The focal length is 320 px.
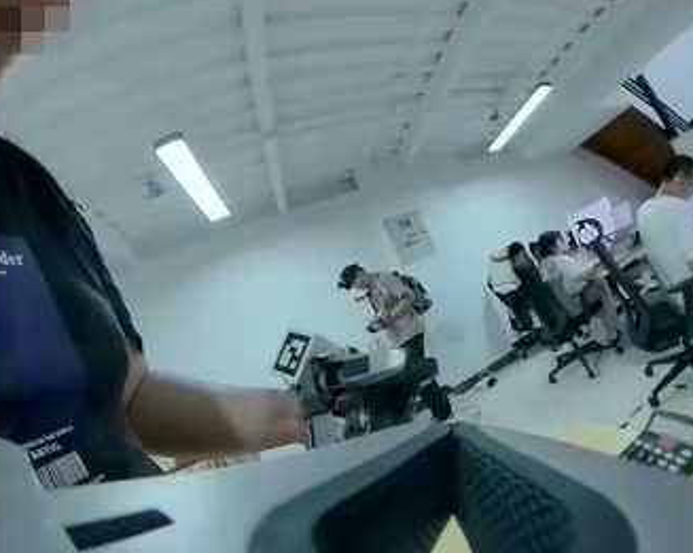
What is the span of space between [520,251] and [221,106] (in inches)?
97.11

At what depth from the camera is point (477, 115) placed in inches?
131.16

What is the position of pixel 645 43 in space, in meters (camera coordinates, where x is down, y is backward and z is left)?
(-2.531, -1.887, -2.869)

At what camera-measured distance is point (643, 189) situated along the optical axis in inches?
162.23

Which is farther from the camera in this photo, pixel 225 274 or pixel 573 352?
pixel 225 274

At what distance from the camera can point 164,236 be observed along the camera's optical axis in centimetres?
359.3

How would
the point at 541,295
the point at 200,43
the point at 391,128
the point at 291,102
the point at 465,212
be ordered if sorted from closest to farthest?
1. the point at 200,43
2. the point at 541,295
3. the point at 291,102
4. the point at 391,128
5. the point at 465,212

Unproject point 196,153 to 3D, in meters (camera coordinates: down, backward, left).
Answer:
(-0.984, -2.605, 1.277)

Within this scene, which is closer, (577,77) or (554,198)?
(577,77)

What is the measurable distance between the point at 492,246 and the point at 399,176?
4.825ft

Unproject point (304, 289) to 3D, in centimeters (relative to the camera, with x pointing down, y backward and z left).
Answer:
(13.4, -350.7, 45.1)

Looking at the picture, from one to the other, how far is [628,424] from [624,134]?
17.755ft

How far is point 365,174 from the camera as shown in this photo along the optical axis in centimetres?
382.6

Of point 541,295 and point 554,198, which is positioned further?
point 554,198

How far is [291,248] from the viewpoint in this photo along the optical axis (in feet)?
11.87

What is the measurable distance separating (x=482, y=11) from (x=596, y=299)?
2.37 metres

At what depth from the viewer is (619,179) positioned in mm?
4122

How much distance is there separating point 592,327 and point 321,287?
2.74 metres

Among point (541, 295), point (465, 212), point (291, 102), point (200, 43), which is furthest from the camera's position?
point (465, 212)

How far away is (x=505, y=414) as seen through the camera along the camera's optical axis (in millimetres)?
2163

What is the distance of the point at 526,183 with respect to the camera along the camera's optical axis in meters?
3.96

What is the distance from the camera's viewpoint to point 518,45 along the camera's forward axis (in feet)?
7.41

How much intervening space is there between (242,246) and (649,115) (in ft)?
21.05
